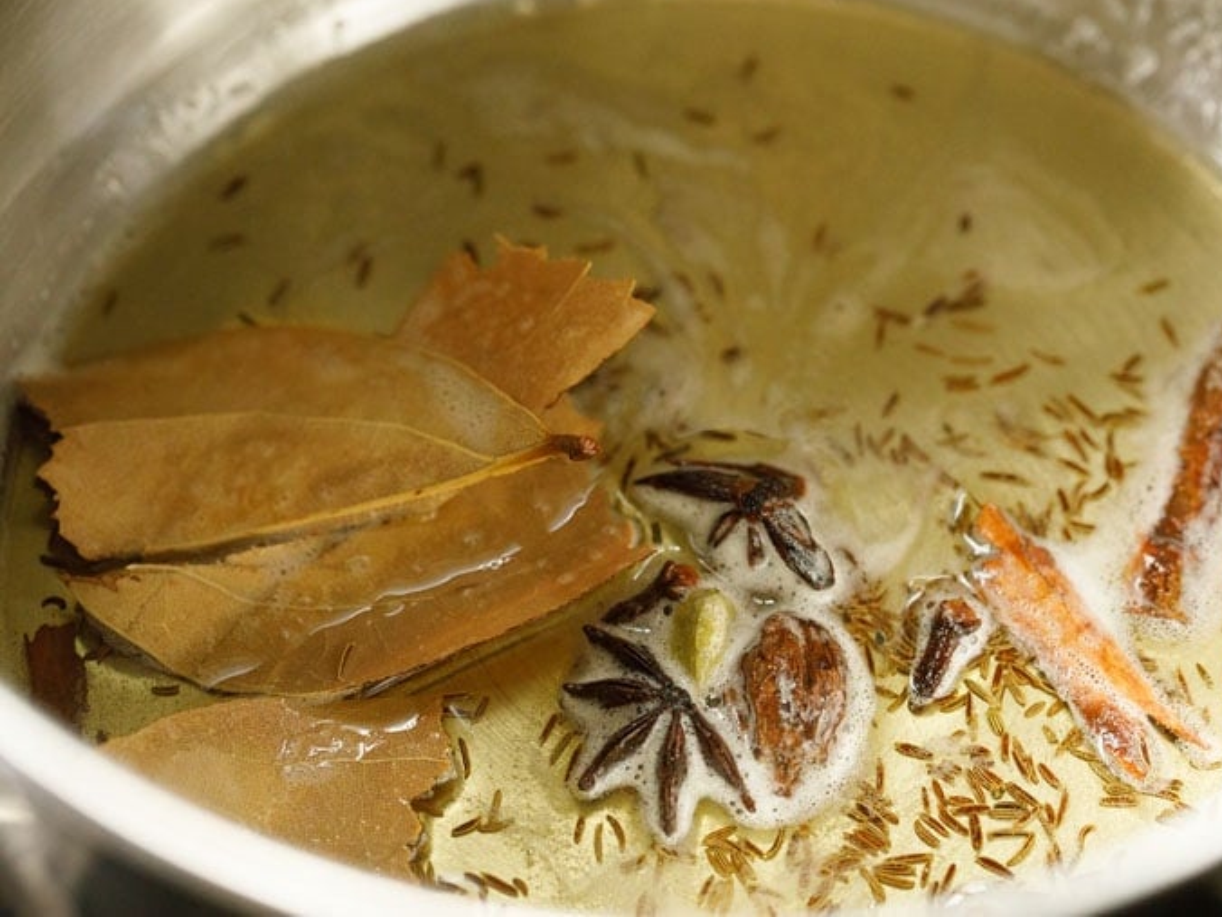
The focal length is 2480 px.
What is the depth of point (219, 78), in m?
0.382
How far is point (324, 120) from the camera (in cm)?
37.2
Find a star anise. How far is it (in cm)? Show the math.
Pixel: (642, 726)
Edge pixels: (582, 628), (749, 809)
Apparent size = sqrt((749 - 582)**2 + (809 - 628)**2) = 246 px
True size ~ 3.0 cm
Depth = focal length * true size / apparent size = 2480 * 3.0 / 246 = 30.2 cm
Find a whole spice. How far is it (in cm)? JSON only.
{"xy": [1201, 469], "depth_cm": 32.9}
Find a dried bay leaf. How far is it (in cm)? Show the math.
Pixel: (344, 485)
Edge pixels: (73, 545), (593, 425)
Apparent size = sqrt((593 - 73)**2 + (545 - 425)**2) = 534 px
True size ~ 6.9 cm
Depth = focal length * true size / apparent size = 2480 * 6.9 / 534 = 32.0 cm
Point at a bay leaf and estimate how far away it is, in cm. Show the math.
Pixel: (373, 586)
Edge pixels: (102, 624), (628, 532)
Apparent size = sqrt((628 - 102)**2 + (624 - 532)**2) = 534 px
True size ~ 6.7 cm
Depth = focal length * true size / apparent size = 2480 * 6.7 / 534 = 31.1 cm
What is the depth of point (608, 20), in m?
0.383
